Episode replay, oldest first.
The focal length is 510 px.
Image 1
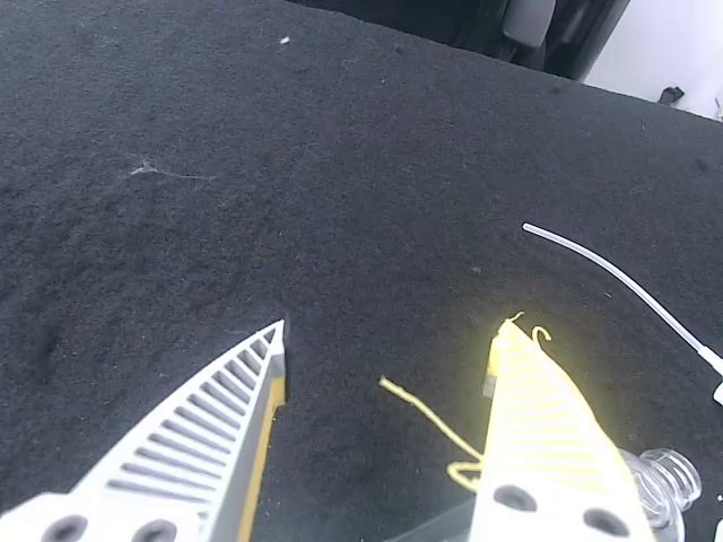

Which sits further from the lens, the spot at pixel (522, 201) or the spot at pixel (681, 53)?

spot at pixel (681, 53)

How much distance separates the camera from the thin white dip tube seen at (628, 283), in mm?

257

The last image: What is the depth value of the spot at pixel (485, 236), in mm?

267

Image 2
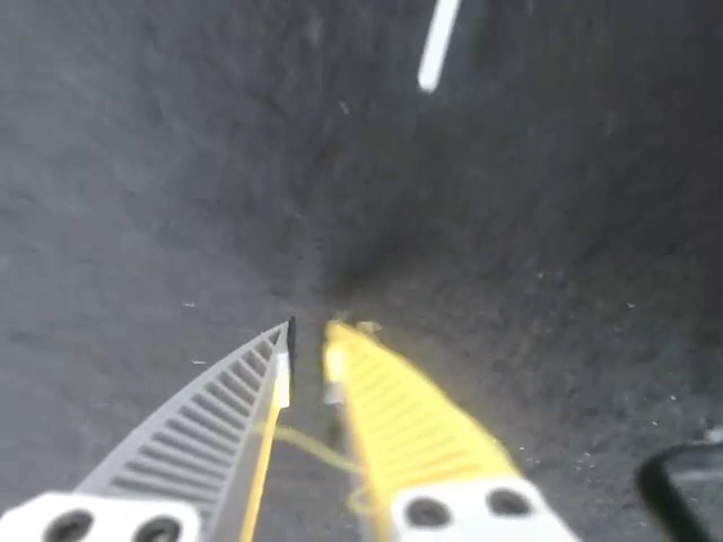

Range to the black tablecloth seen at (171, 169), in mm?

127

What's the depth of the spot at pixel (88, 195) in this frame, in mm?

133

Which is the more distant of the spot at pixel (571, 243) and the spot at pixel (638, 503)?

spot at pixel (638, 503)

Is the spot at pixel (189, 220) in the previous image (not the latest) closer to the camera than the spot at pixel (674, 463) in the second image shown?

nope

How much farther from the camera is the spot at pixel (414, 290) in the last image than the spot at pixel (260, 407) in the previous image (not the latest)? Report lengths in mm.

25

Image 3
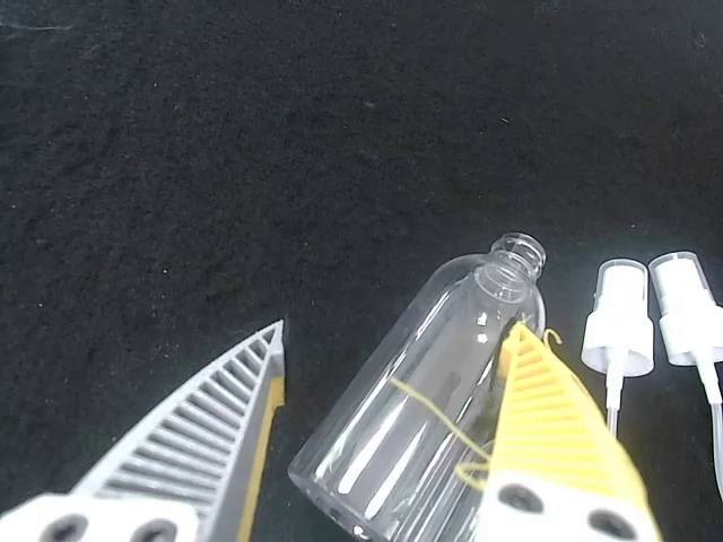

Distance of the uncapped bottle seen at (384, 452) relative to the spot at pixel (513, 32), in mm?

242

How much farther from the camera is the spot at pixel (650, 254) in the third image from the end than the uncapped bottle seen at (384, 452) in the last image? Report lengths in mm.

124

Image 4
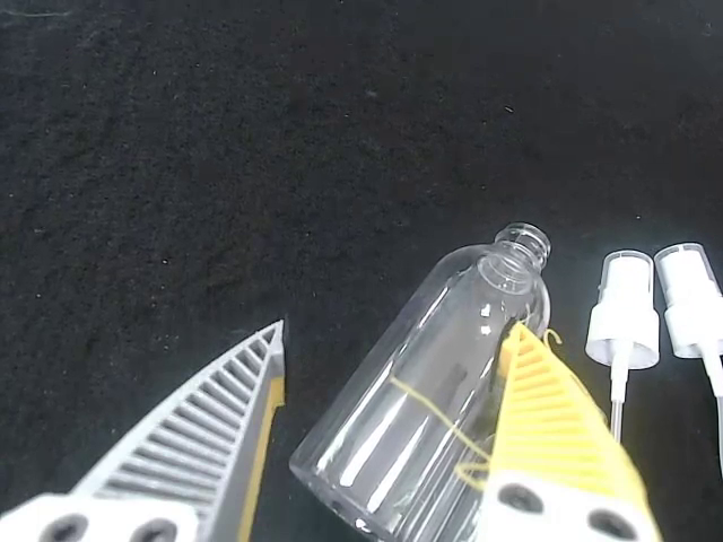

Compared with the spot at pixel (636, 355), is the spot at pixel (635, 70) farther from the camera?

yep

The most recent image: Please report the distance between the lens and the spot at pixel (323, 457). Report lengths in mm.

145

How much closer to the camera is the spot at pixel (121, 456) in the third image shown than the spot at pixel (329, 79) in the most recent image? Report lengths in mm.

154

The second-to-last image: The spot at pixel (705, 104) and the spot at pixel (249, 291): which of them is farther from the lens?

spot at pixel (705, 104)

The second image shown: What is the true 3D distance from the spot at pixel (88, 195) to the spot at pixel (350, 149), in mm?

69

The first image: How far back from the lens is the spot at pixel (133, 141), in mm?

284

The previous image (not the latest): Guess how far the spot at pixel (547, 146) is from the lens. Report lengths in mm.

247

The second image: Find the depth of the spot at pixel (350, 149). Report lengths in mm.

119

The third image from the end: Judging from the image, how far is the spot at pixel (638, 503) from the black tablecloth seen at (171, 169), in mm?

159

